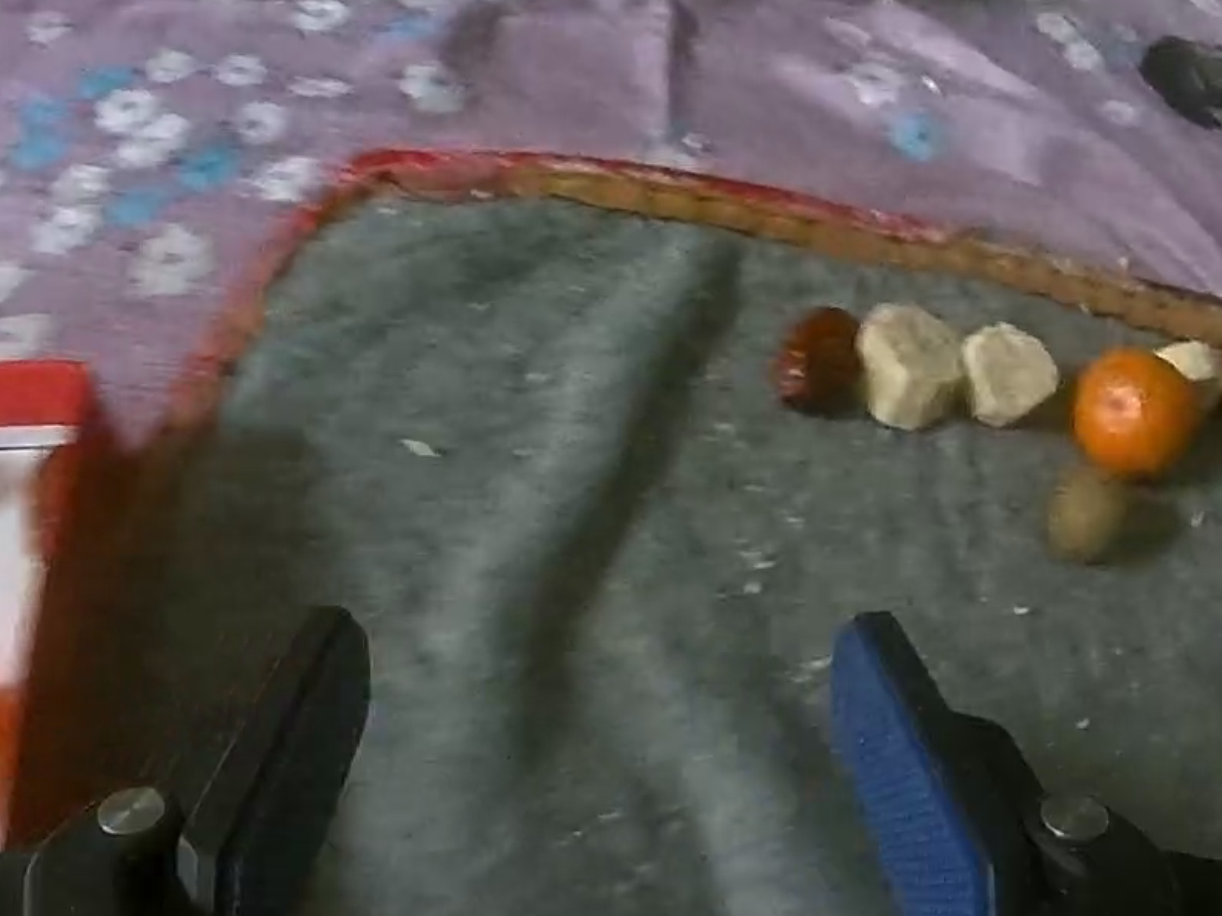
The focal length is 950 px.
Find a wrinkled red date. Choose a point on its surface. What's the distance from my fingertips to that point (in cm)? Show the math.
Where the fingertips would meet: at (595, 651), depth ≈ 13.1 cm
Wrinkled red date: at (818, 368), depth ≈ 22.8 cm
Forward = object depth - fingertip depth = 22.8 - 13.1 = 9.7 cm
Right of the fingertips ≈ 5.4 cm
Down from the fingertips ≈ -4.4 cm
Straight-line distance = √(forward² + right² + down²) = √(9.7² + 5.4² + (-4.4)²) = 11.9 cm
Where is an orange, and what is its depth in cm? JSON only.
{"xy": [1133, 417], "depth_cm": 21.4}
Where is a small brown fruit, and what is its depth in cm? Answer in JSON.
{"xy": [1090, 506], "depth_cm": 20.5}
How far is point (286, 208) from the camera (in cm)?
26.9
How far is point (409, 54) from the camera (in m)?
0.32
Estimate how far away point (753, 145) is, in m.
0.30
